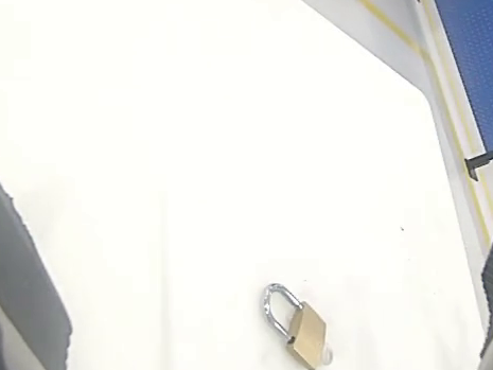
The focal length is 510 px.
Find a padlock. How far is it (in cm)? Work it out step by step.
Pixel: (304, 331)
Edges: (270, 285), (326, 364)
Size in pixels = sqrt((326 - 270)^2 + (364 - 285)^2) = 97 px
Real size: about 8.6 cm
Depth = focal length * real size / size in pixels = 510 * 8.6 / 97 = 45.2 cm
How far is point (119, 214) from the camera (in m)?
0.334
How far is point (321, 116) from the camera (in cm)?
58.9
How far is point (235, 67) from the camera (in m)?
0.492
